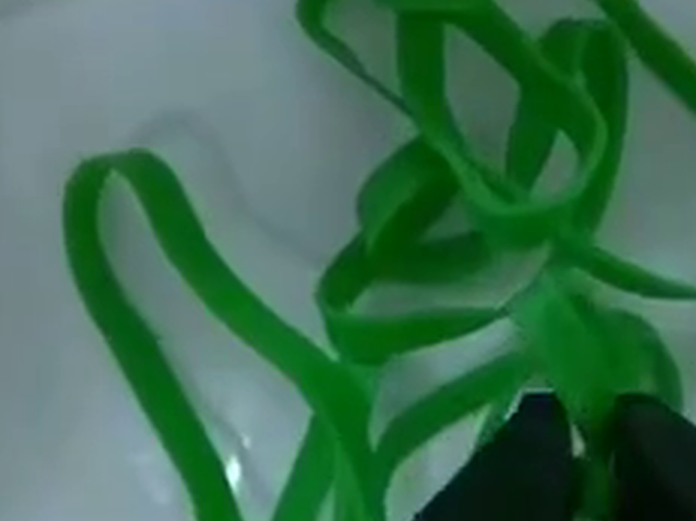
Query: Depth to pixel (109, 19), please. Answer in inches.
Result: 5.6 inches.
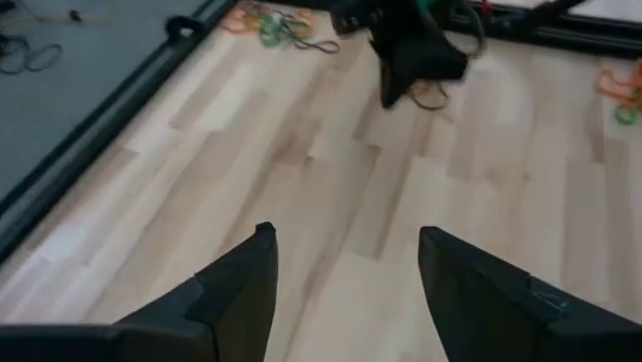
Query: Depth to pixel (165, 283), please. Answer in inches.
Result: 16.7 inches.
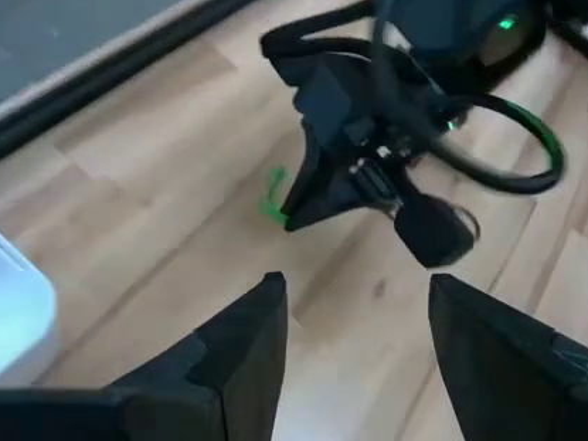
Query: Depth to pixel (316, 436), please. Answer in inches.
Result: 12.5 inches.
